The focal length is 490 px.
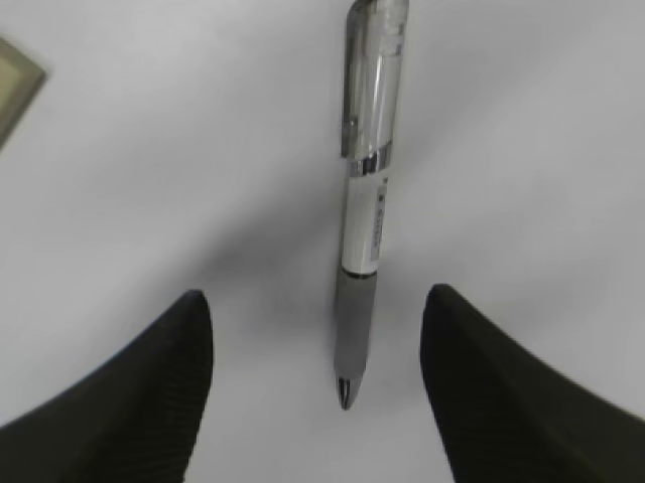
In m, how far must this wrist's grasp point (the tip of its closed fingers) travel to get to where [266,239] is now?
0.044

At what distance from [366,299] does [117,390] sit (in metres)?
0.090

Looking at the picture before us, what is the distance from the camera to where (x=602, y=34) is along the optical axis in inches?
5.42

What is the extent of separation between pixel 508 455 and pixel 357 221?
8.4 centimetres

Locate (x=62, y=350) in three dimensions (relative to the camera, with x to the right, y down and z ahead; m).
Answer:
(-0.088, 0.043, 0.168)

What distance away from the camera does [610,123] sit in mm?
147

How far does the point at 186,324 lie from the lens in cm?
9.8

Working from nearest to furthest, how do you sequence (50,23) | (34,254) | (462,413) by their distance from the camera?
(462,413), (50,23), (34,254)

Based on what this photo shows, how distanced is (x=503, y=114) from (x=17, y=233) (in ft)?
0.492

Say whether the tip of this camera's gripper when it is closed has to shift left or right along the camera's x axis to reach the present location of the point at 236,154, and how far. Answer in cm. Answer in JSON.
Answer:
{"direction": "left", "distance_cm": 2.5}

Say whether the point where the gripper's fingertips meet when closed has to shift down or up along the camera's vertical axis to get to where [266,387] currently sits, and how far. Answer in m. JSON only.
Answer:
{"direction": "down", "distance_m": 0.033}

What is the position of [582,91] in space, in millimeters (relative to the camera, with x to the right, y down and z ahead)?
(74, -38, 143)

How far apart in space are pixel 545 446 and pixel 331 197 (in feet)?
0.327

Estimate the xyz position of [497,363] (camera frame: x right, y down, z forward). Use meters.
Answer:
(0.029, 0.024, 0.084)

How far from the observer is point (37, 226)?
0.497ft

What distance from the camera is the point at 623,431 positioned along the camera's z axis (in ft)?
0.214

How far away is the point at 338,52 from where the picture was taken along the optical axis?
0.137 m

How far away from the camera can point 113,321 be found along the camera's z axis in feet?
0.540

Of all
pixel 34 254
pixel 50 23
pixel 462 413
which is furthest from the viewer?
pixel 34 254

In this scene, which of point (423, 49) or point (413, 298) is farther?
point (413, 298)

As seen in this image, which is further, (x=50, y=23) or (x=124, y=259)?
(x=124, y=259)

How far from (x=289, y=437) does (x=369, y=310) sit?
2.56 inches

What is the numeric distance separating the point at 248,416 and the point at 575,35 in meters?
0.162

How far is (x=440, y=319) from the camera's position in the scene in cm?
10.4

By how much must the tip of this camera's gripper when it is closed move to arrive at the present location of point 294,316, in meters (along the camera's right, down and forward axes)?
(-0.009, 0.006, 0.045)

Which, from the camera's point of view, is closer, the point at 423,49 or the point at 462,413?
the point at 462,413

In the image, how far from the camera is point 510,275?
0.538 ft
